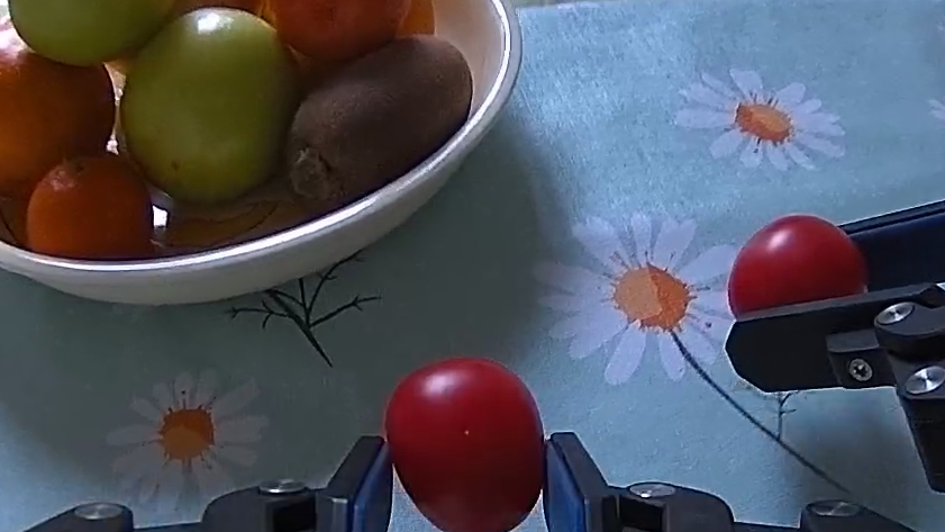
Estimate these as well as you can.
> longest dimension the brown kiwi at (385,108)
Looks like 5.9 cm.
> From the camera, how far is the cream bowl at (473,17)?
Close to 27.3 cm.
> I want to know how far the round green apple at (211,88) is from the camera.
Around 21.2 cm.
